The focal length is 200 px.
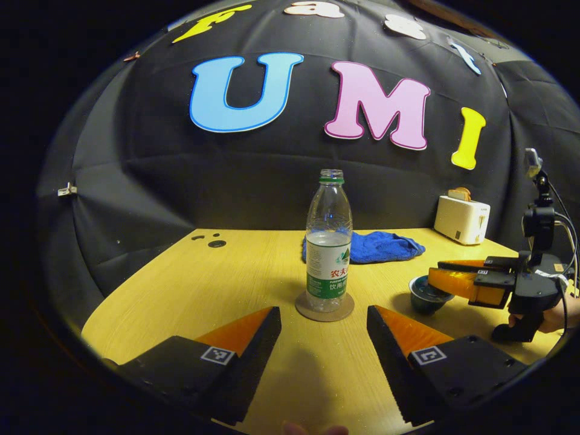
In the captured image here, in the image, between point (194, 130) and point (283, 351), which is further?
point (194, 130)

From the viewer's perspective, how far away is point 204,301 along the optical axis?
28.9 centimetres

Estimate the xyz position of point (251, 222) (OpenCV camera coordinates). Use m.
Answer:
(-0.125, 0.016, 0.608)

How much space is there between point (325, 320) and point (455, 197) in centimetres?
67.8

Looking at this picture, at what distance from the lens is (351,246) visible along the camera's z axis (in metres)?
0.48

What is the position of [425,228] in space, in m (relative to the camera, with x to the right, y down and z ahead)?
(0.539, 0.047, 0.639)

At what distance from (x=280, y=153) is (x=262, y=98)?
194 millimetres

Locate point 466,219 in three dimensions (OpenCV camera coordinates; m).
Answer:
(0.580, 0.004, 0.441)

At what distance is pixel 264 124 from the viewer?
1.539 feet

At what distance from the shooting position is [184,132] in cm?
46.6

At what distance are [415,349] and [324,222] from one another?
189 mm

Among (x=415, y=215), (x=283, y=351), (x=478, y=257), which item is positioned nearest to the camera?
(x=283, y=351)

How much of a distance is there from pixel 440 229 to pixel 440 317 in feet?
1.77

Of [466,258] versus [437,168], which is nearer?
[466,258]

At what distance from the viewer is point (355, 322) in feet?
0.78

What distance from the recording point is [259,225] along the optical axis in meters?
0.61

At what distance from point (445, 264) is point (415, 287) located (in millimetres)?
66

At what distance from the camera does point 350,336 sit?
20.9cm

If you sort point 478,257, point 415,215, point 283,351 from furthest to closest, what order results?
point 415,215 > point 478,257 > point 283,351

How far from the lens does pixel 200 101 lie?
42.4 centimetres

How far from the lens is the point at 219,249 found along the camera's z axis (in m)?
0.51

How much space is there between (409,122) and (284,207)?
506 millimetres
